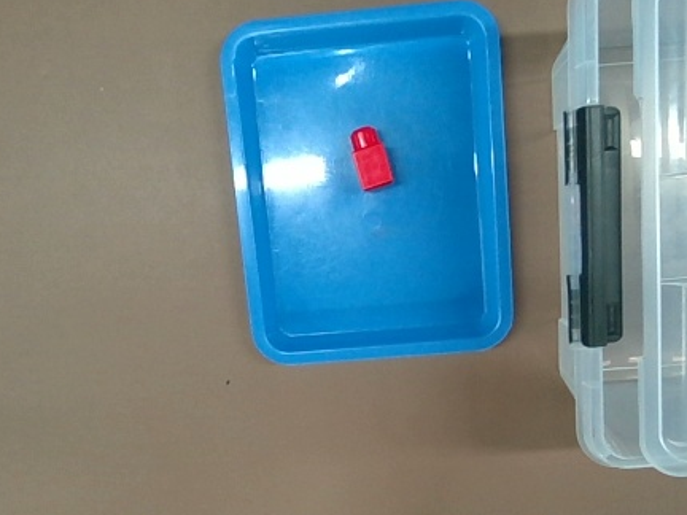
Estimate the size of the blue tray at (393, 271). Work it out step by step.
True span ≈ 32.8 cm
Edge pixels: (356, 12), (387, 355)
Apparent span = √((387 − 356)² + (355 − 12)²) = 344 px
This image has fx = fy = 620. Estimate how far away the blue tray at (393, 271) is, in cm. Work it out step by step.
Distance from the camera = focal length × true span / apparent span = 620 × 32.8 / 344 = 59.1 cm
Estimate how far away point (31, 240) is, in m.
0.640
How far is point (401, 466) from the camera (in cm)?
67.5
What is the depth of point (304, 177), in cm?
62.3
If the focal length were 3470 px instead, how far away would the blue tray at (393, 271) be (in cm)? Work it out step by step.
Distance from the camera = focal length × true span / apparent span = 3470 × 32.8 / 344 = 330.9 cm
